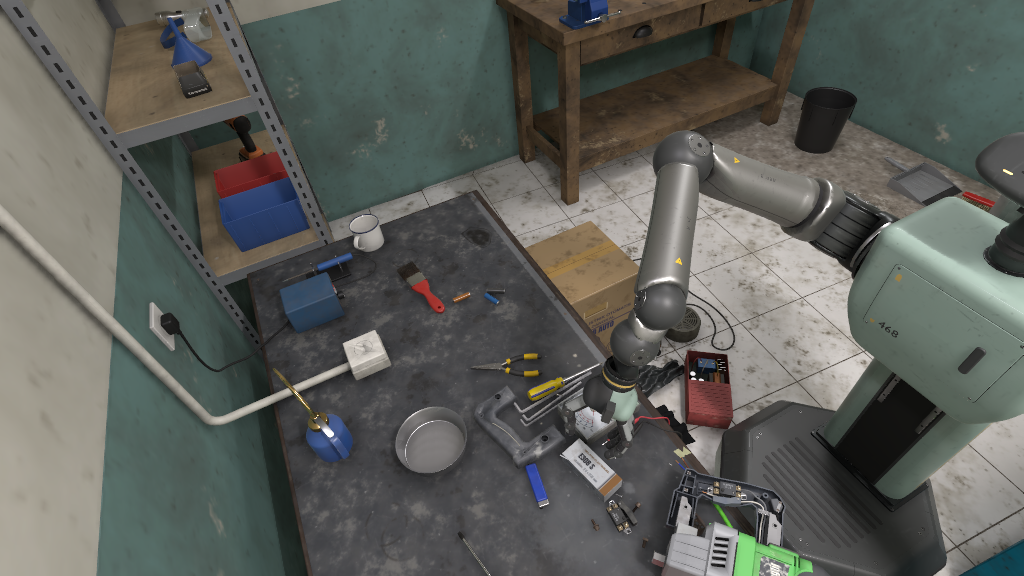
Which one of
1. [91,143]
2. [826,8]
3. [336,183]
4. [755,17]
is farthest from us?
[755,17]

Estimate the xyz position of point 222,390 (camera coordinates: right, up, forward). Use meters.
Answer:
(-0.764, -0.270, 1.370)

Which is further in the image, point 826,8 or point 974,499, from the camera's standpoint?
point 826,8

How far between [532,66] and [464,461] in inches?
89.05

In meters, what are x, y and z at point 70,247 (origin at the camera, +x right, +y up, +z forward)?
(-0.785, 0.072, 0.923)

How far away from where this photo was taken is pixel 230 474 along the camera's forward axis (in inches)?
46.80

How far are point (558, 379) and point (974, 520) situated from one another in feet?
4.486

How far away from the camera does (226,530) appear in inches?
41.33

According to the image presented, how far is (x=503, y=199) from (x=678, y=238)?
2043 millimetres

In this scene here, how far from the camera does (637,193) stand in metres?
2.702

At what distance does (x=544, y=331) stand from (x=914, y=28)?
2.625 metres

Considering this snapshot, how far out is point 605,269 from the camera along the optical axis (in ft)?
5.387

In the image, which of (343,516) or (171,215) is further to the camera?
(171,215)

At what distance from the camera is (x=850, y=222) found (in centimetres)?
91.8

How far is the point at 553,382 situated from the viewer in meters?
1.165

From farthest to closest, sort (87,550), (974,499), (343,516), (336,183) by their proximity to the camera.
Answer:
(336,183) > (974,499) > (343,516) > (87,550)

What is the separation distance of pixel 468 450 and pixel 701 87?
2608 mm

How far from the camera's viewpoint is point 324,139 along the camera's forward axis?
2476 mm

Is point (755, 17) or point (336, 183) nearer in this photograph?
point (336, 183)

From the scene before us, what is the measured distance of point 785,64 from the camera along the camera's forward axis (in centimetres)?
277.3

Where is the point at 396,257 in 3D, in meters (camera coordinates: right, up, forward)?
(-0.343, 0.091, 1.542)

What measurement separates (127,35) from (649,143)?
87.93 inches

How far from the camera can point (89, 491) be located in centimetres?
70.3
